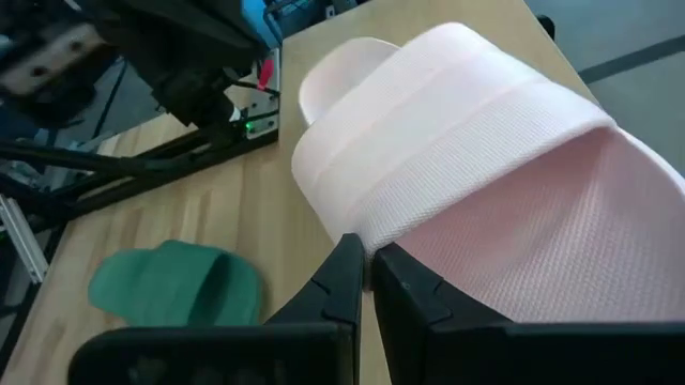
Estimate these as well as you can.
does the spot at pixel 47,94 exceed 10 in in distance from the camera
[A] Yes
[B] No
[B]
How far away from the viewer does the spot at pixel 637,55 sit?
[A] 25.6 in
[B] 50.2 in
[B]
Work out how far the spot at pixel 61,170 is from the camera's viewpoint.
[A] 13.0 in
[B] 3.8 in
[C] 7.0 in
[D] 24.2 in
[D]
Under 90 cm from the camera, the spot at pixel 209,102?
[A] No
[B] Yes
[B]
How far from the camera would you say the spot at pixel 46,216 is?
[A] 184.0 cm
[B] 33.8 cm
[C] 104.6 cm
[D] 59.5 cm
[D]
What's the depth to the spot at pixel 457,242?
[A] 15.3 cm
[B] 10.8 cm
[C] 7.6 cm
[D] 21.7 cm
[A]
